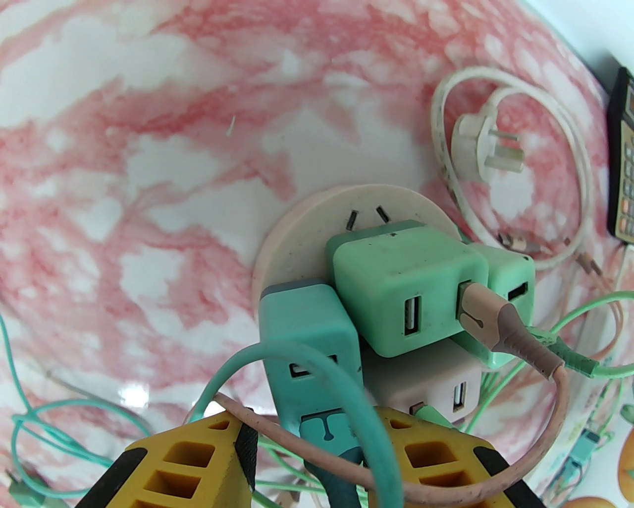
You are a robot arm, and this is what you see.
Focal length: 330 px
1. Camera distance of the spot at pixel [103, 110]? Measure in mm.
roughly 123 mm
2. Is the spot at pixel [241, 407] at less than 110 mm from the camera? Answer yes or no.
yes
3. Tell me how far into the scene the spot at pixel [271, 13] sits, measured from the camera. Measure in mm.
roughly 132 mm
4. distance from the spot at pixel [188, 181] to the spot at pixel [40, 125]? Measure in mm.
roughly 92 mm
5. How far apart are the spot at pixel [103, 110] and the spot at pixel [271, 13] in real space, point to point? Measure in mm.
roughly 94 mm
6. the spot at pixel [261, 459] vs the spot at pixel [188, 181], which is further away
the spot at pixel [261, 459]
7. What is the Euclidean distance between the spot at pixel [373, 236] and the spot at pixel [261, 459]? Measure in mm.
roughly 147 mm
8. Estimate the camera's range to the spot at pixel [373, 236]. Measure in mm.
roughly 121 mm
